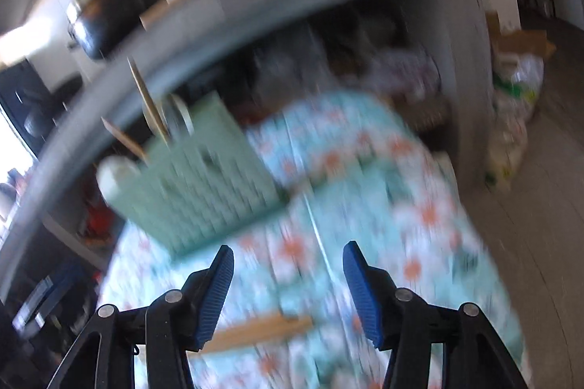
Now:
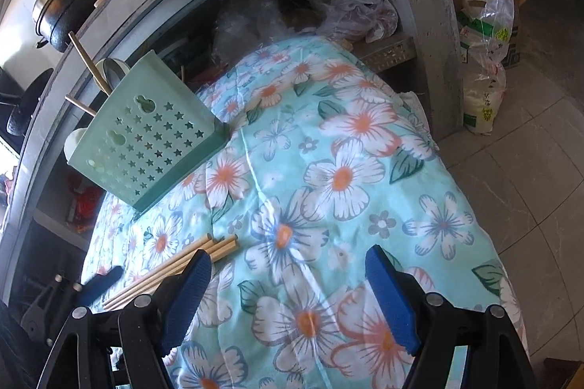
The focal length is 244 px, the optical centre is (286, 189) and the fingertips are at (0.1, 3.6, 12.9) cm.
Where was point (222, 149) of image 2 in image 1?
[283, 214]
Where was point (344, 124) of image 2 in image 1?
[411, 212]
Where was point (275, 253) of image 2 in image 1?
[352, 335]
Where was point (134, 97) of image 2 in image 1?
[196, 147]
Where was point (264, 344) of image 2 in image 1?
out of view
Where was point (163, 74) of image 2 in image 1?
[230, 128]
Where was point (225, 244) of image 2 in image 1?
[298, 322]
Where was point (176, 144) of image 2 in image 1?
[233, 200]
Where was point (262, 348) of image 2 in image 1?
out of view
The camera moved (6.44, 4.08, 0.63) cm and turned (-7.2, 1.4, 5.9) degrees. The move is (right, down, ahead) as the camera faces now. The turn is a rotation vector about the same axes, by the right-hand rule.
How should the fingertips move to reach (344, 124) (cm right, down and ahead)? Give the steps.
Same point in image 1: (411, 212)
Lens distortion: too large to triangulate
Depth ≈ 20.6 cm
Right of the camera ≈ 5.1 cm
Down from the camera ≈ -5.7 cm
From the fingertips = (right, down, depth) − fingertips = (5.1, -5.7, 20.6) − (0.1, 3.6, 12.9) = (5.0, -9.3, 7.7) cm
Is that point where the fingertips would close? no
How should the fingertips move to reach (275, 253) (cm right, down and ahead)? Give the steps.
Same point in image 1: (352, 335)
Lens distortion: too large to triangulate
Depth ≈ 16.6 cm
Right of the camera ≈ -0.7 cm
Down from the camera ≈ 4.5 cm
From the fingertips = (right, down, depth) − fingertips = (-0.7, 4.5, 16.6) − (0.1, 3.6, 12.9) = (-0.8, 0.9, 3.7) cm
Is that point where the fingertips would close? no
